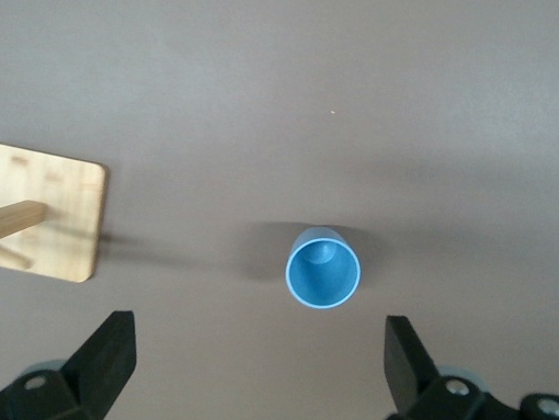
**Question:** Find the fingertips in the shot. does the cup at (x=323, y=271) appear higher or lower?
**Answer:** higher

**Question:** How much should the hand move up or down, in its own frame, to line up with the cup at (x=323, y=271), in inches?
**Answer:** down 3.5 inches

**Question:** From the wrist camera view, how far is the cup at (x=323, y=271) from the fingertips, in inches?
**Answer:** 15.0 inches

